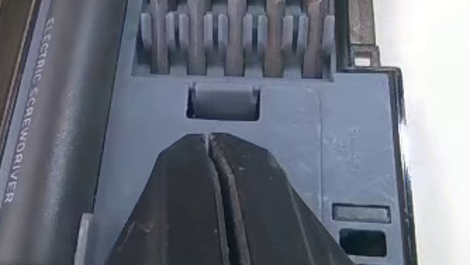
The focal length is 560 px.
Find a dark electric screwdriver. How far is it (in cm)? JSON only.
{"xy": [54, 164], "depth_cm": 9.4}
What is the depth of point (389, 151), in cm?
9.8
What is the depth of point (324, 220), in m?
0.09
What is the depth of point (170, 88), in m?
0.11
